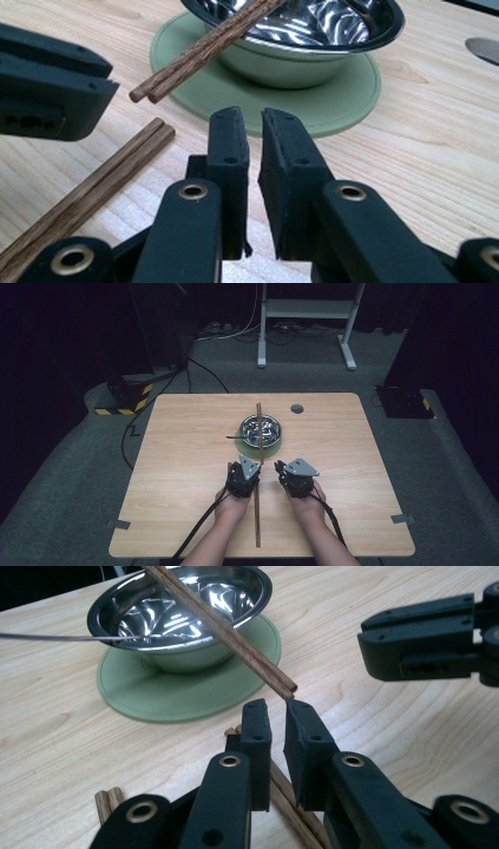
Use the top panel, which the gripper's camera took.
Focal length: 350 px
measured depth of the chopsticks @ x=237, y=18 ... 0.167 m
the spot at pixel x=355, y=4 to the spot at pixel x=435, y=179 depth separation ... 0.046 m
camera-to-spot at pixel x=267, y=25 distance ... 0.256 m
